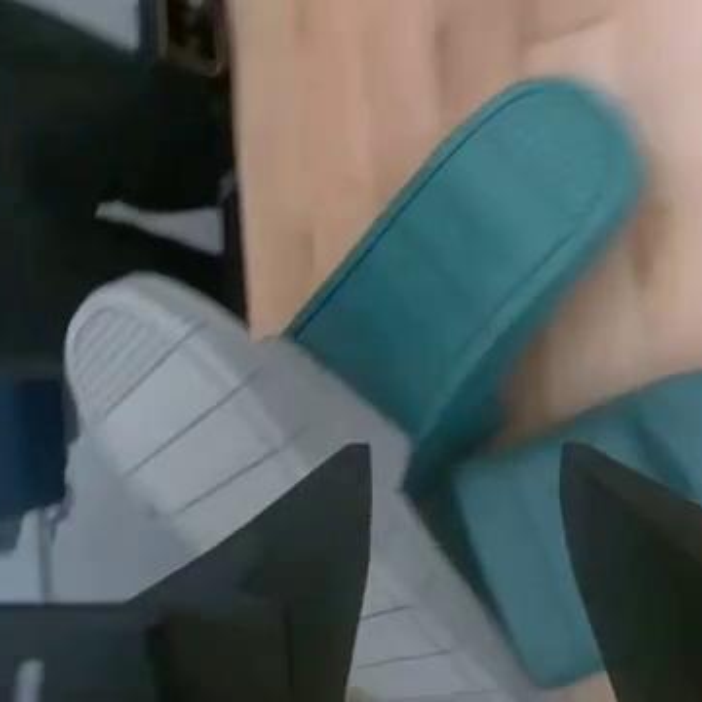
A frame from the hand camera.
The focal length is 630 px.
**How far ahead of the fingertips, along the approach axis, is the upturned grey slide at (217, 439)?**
Approx. 10.4 cm.

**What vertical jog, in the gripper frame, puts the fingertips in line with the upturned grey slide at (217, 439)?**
5.1 cm down.

